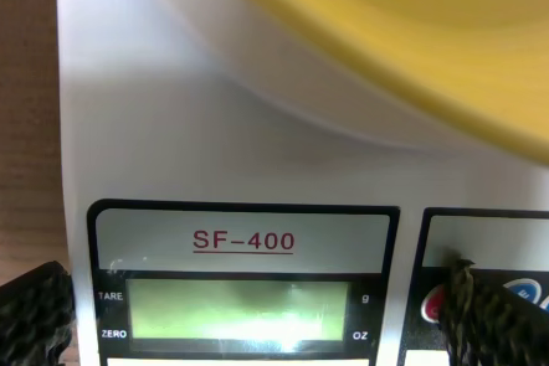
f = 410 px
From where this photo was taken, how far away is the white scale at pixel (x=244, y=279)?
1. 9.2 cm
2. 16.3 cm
1. 9.2 cm
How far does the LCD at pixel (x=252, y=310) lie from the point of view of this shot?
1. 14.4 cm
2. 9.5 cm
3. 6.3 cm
2. 9.5 cm
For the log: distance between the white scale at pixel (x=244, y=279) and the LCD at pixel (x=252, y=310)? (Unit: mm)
9 mm.
